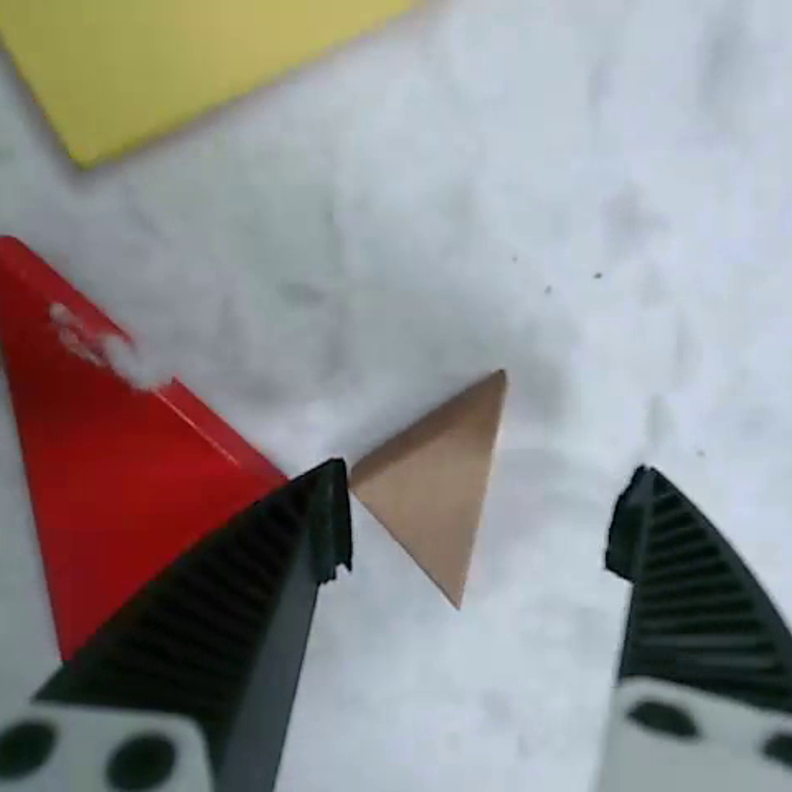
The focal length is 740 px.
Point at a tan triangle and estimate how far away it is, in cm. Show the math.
Pixel: (421, 482)
Endpoints: (357, 463), (485, 490)
Size in the image = √((485 - 357)² + (490 - 463)²) = 131 px
Real size ≈ 2.4 cm
Depth = focal length · real size / size in the image = 740 · 2.4 / 131 = 13.6 cm
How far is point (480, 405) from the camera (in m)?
0.131
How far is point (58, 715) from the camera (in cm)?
7.5
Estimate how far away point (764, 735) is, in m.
0.073
